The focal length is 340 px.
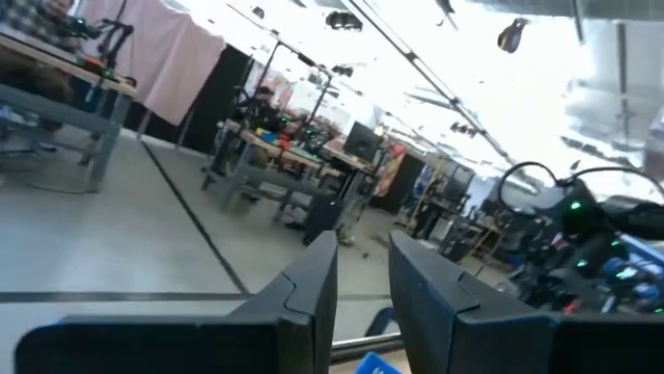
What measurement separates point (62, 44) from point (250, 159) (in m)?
1.79

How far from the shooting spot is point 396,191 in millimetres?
5216

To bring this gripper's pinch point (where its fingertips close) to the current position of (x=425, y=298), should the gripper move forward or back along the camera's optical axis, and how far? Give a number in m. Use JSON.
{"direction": "back", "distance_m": 0.036}

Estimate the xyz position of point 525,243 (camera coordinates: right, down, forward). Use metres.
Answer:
(0.290, 0.082, 0.507)

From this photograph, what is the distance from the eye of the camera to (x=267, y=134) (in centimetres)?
383.6

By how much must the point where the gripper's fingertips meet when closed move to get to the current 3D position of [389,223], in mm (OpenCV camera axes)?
(932, 561, 5621)

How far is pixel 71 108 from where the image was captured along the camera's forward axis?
232.4 cm

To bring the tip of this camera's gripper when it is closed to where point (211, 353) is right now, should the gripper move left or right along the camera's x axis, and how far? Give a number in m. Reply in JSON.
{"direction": "left", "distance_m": 0.023}

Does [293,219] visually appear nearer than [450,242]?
Yes

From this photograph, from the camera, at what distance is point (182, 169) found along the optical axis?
14.035 ft

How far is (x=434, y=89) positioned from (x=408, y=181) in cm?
143.9

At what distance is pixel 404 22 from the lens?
13.226 feet

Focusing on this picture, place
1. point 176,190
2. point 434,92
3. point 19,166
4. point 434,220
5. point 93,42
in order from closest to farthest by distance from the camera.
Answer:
point 19,166 < point 93,42 < point 176,190 < point 434,92 < point 434,220

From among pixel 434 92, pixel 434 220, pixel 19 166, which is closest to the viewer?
pixel 19 166

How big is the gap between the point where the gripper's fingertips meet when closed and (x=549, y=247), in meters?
0.50

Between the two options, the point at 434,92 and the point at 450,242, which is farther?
the point at 450,242

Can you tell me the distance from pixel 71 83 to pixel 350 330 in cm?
268.3

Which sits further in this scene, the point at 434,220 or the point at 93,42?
the point at 434,220

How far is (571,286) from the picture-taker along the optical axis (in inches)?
17.78

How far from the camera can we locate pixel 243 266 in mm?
2644

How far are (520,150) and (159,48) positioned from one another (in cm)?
532.3

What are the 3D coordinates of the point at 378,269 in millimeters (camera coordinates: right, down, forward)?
(551, 999, 4215)

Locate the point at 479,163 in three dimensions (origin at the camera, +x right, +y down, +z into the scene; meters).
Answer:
(2.310, -0.413, 5.315)

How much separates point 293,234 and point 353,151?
1391mm

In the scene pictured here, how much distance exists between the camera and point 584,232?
1.588ft

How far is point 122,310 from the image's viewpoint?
1.62m

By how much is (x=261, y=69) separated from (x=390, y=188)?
2.56 metres
